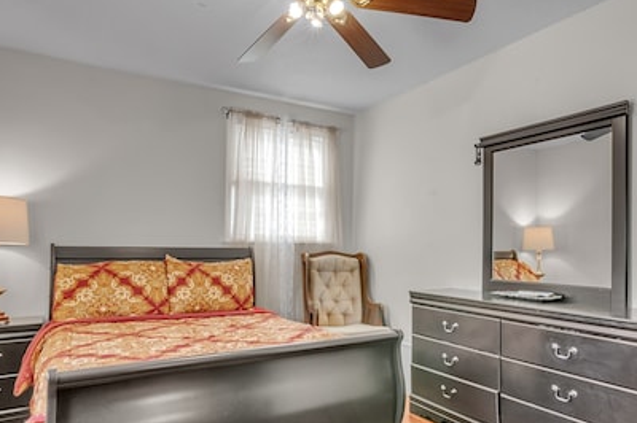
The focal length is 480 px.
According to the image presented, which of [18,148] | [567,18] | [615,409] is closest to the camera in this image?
[615,409]

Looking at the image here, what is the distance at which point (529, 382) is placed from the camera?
2514 millimetres

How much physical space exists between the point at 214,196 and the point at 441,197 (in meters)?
2.00

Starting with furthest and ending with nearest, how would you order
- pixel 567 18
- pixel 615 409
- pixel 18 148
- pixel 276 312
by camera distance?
1. pixel 276 312
2. pixel 18 148
3. pixel 567 18
4. pixel 615 409

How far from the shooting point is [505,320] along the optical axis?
106 inches

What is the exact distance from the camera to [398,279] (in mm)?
4327

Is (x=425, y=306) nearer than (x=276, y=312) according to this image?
Yes

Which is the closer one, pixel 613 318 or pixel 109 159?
pixel 613 318

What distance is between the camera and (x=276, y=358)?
2.11 metres

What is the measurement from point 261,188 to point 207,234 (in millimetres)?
649

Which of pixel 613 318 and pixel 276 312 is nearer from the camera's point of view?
pixel 613 318

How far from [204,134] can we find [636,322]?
359cm

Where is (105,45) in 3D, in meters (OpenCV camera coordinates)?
(-1.47, -1.14, 3.59)

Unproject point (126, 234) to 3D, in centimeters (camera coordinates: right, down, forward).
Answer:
(-155, 21, 402)

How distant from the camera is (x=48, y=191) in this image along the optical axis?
150 inches

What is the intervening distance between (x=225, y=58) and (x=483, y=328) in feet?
8.77

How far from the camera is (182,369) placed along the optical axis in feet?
6.20

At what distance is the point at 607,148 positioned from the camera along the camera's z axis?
265cm

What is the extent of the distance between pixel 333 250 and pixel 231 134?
148 cm

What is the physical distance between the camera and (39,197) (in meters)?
3.77

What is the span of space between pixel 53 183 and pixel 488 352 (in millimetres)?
3370

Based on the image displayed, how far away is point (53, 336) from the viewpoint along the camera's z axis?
9.42 feet

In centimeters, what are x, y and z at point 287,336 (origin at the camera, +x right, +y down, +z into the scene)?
(-16, 69, 257)
